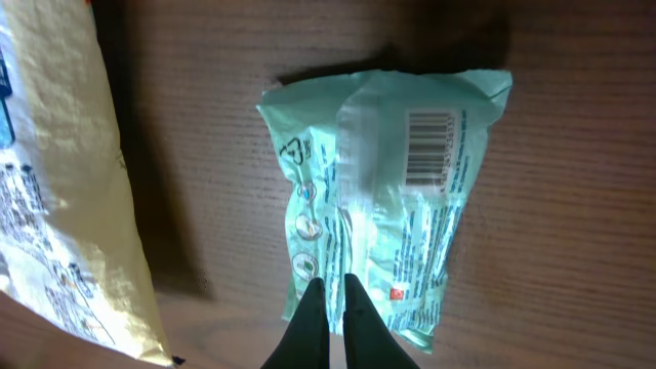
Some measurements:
Determine whether the green packet at (379, 132) is within 0.1 m of the end-effector fingertips. Answer: yep
does the barcode at (428, 123) fall within 0.15 m of gripper tips Answer: yep
